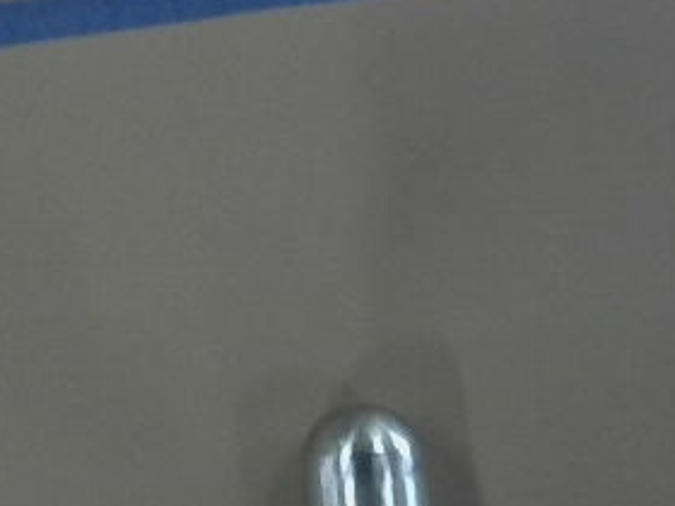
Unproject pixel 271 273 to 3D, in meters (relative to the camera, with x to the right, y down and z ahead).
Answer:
(-0.015, 0.005, 0.253)

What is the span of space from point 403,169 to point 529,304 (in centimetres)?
4.2

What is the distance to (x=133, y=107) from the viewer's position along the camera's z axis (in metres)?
0.250

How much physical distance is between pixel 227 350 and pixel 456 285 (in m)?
0.054

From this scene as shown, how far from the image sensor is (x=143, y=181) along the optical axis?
250 millimetres

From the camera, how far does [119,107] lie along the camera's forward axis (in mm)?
249

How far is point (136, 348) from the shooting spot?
25.0 cm

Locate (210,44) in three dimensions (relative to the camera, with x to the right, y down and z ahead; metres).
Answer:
(-0.029, -0.047, 0.252)

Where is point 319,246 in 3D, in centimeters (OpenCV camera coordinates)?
(-0.4, -0.1, 25.5)

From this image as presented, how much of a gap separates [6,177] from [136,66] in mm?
38

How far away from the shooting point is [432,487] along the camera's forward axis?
10.13 inches

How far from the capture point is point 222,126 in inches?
9.93

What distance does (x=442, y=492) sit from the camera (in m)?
0.258

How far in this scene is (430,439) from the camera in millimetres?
258

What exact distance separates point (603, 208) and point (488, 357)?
0.145ft

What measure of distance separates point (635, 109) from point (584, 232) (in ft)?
0.103

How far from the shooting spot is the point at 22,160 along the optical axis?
24.7 cm

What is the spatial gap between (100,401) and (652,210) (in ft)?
0.439
